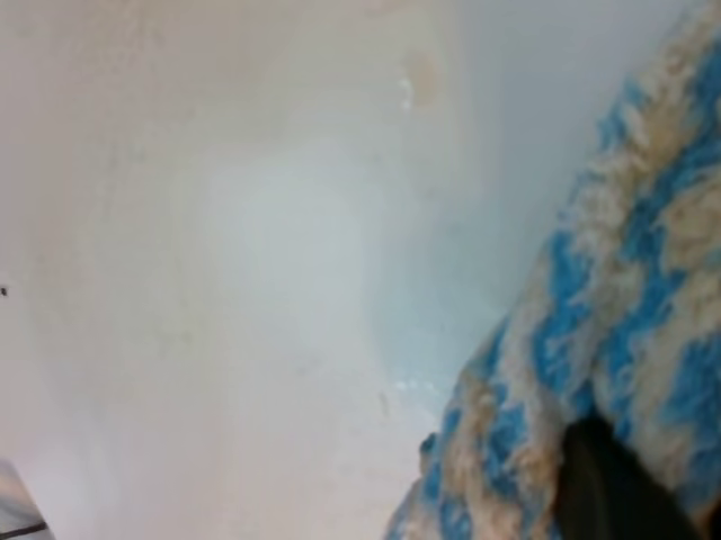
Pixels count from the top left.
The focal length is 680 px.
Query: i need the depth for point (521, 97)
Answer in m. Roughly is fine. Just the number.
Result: 0.11
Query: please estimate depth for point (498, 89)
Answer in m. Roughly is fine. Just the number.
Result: 0.11
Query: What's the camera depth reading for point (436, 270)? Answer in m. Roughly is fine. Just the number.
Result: 0.13
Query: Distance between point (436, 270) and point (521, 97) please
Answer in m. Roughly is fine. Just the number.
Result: 0.04
